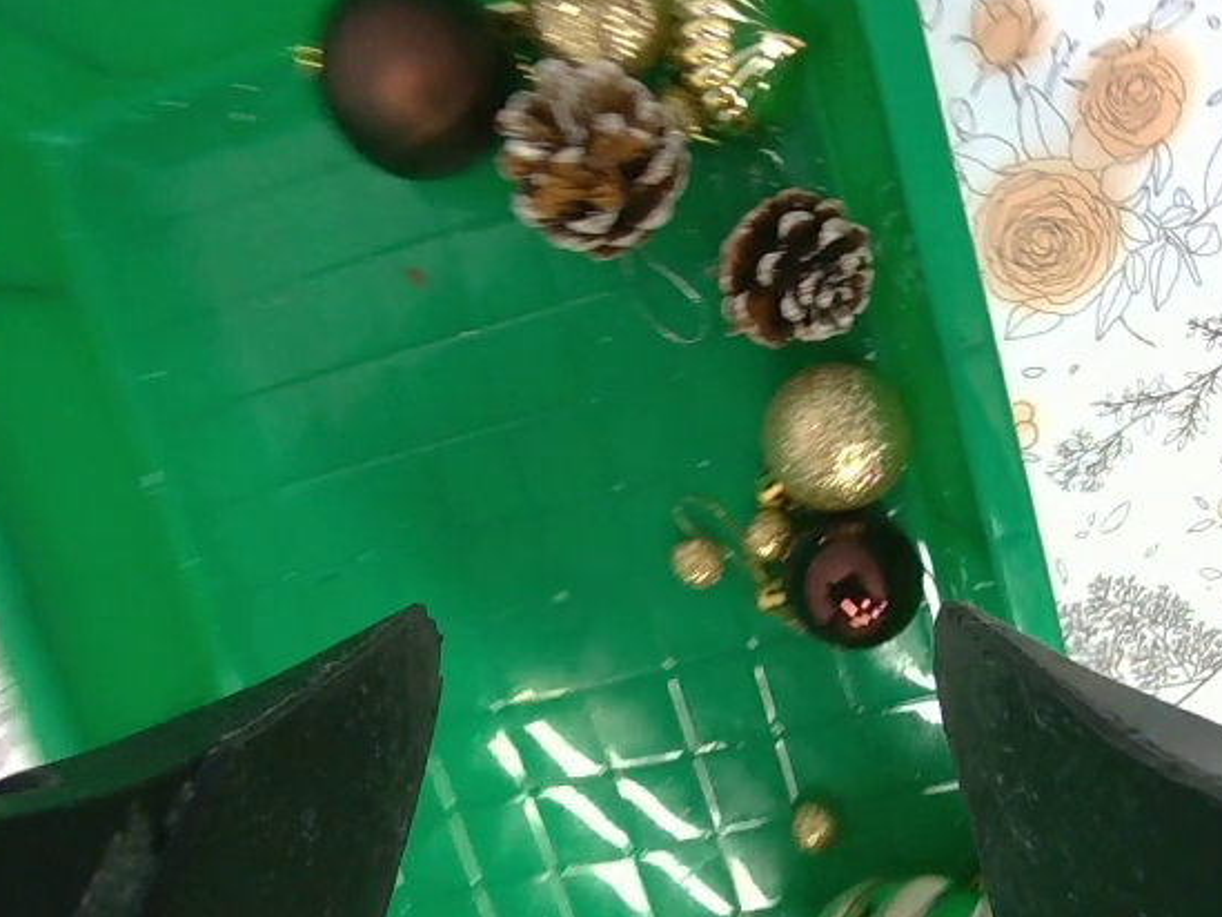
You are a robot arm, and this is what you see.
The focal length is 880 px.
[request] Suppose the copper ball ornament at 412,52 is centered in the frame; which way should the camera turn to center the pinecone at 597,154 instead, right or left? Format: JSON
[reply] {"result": "right"}
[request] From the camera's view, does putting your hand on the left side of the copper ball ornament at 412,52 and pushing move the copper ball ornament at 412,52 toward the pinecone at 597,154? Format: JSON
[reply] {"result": "yes"}
